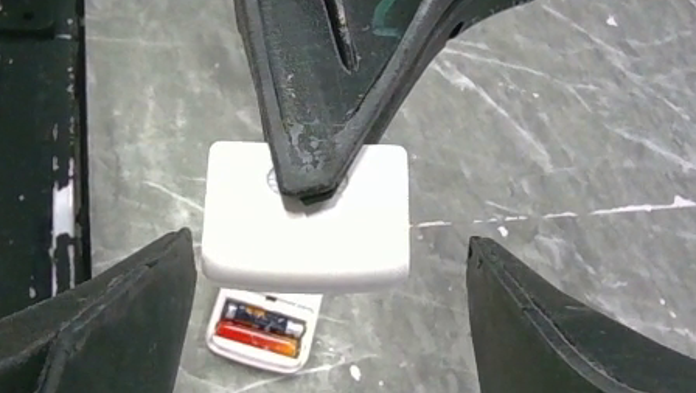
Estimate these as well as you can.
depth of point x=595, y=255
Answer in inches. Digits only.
18.1
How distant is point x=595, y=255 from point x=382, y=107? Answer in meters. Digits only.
0.340
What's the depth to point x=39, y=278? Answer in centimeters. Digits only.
34.9
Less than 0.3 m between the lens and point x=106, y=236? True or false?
false
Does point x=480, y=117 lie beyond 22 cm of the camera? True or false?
true
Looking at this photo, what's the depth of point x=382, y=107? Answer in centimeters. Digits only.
16.7
